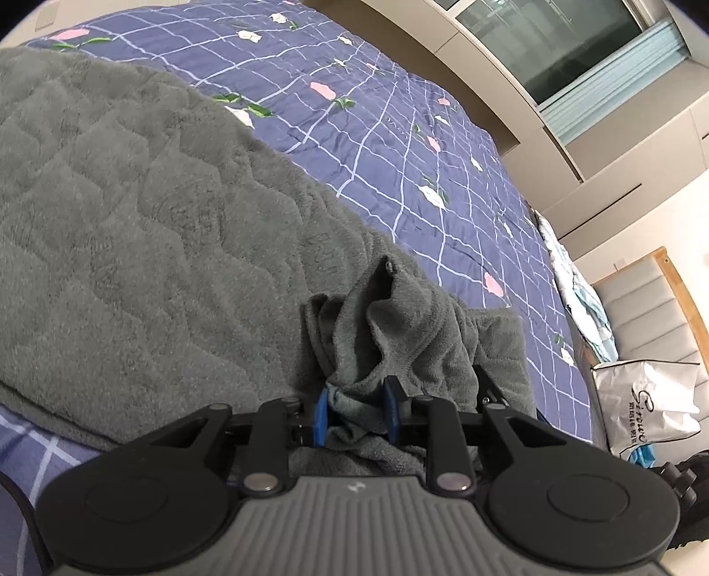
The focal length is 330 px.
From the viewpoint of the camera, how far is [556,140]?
140.8 cm

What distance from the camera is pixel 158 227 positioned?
142mm

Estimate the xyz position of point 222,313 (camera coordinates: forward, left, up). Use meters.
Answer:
(0.150, 0.065, -0.003)

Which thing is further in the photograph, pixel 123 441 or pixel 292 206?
pixel 292 206

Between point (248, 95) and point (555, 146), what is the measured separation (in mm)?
1809

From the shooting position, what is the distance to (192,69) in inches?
9.44

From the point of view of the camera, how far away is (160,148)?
0.500 feet

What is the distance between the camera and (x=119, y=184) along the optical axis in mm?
134

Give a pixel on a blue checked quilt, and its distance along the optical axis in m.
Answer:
[399, 146], 0.461 m

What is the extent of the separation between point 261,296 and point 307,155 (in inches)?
7.23

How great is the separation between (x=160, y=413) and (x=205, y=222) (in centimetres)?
10.0

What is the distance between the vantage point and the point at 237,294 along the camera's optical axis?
0.518 feet

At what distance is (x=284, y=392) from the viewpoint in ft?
0.515

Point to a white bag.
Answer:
[647, 408]

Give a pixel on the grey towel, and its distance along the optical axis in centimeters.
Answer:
[146, 248], 13.4 centimeters

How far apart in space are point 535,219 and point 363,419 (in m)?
1.317

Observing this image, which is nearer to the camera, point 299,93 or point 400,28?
point 299,93

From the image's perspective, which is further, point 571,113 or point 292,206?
point 571,113

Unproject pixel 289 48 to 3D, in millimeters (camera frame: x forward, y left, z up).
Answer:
(412, 113, 429)

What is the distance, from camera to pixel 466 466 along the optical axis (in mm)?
65
